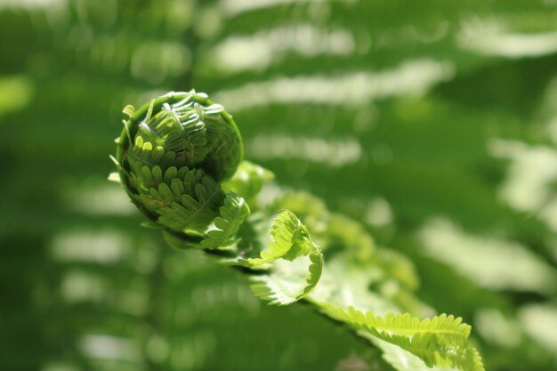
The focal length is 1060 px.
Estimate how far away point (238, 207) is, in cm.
21.7
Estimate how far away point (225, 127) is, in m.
0.23
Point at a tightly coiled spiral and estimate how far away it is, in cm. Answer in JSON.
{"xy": [180, 161], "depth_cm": 22.1}
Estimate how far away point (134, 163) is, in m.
0.22
